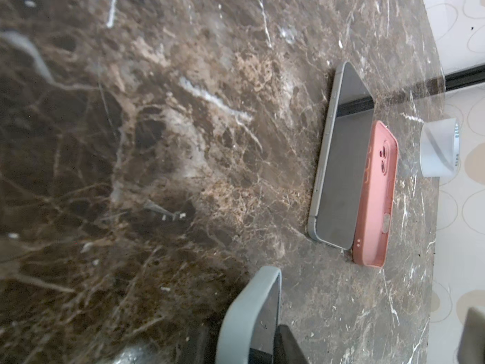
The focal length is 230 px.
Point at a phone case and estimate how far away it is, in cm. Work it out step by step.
Position in the image: (375, 208)
Endpoints: (366, 265), (388, 130)
Apparent size = √((388 − 366)² + (265 − 130)²) = 137 px
True size ≈ 15.5 cm
Distance = focal length × true size ÷ apparent size = 230 × 15.5 ÷ 137 = 26.0 cm
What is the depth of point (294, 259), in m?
0.173
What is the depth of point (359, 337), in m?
0.265
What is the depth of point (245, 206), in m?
0.138
